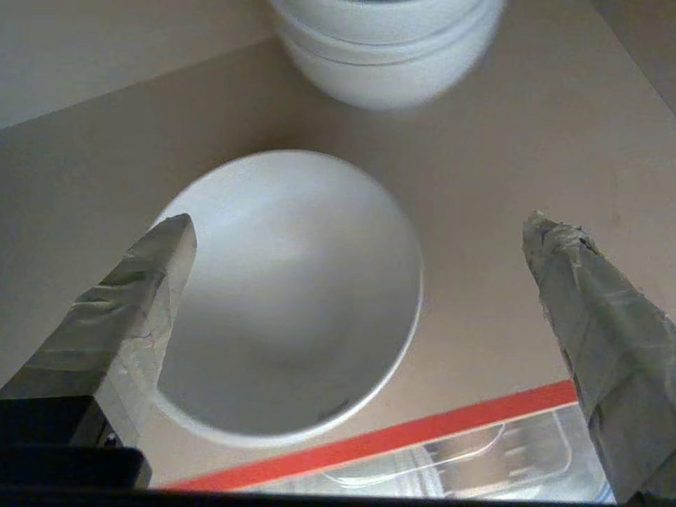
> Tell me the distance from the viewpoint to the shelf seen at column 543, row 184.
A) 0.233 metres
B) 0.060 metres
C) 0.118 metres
A)
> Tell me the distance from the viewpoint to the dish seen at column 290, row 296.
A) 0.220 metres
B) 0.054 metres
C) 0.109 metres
A)
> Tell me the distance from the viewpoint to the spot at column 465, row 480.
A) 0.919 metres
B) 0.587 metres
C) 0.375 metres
C)
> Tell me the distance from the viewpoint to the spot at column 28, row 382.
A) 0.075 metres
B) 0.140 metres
A)
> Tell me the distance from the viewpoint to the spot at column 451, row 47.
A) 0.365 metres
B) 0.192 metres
B)
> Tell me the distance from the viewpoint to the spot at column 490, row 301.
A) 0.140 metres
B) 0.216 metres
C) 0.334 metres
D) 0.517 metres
B)
